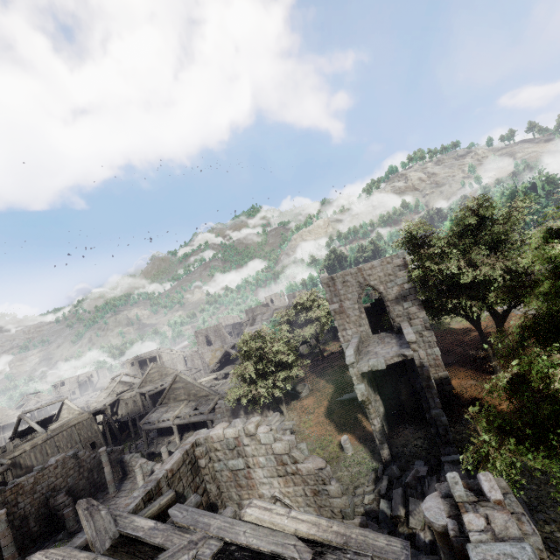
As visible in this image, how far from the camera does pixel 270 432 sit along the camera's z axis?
11.0 meters

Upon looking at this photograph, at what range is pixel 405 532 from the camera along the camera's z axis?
11.2 meters

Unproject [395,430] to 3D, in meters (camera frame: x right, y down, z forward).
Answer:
(7.34, 9.56, 17.73)

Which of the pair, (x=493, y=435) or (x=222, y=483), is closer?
(x=493, y=435)

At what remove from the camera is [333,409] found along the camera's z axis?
21859mm

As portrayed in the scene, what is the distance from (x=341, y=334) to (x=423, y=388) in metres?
6.29

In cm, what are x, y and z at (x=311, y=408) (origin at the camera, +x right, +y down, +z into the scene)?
(263, 1054, 2302)

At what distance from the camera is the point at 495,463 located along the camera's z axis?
6.45 metres

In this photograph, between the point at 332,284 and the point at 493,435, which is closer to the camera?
the point at 493,435

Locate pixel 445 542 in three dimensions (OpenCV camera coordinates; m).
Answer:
(3.06, 4.86, 5.17)

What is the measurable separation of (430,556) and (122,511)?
10.0 m

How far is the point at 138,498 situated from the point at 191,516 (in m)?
2.28

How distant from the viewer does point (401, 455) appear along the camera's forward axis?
1583 centimetres

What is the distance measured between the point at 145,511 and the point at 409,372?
15.6 meters

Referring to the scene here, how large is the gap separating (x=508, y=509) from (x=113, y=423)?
46.4 metres

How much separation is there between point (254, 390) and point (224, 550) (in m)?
13.6

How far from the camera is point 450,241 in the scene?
1802 cm

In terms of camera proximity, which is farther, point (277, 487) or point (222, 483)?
point (222, 483)

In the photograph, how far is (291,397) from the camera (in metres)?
26.0

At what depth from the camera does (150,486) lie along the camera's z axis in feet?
31.0

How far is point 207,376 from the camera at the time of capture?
39875mm

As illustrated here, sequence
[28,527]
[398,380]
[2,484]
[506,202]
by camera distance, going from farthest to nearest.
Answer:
1. [506,202]
2. [2,484]
3. [28,527]
4. [398,380]

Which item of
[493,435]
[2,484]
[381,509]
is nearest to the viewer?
[493,435]
